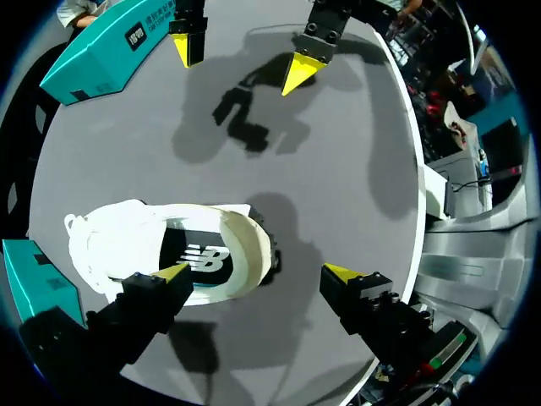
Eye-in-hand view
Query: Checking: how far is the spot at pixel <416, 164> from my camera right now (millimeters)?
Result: Roughly 261 mm.
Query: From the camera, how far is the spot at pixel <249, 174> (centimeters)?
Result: Roughly 22.2 cm.
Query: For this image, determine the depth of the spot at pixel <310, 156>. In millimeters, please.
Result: Roughly 233 mm.
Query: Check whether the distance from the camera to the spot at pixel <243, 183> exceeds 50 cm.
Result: Nope.
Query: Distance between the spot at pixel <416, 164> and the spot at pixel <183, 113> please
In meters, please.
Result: Roughly 0.434 m.
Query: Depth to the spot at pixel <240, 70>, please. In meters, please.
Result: Roughly 0.240 m.
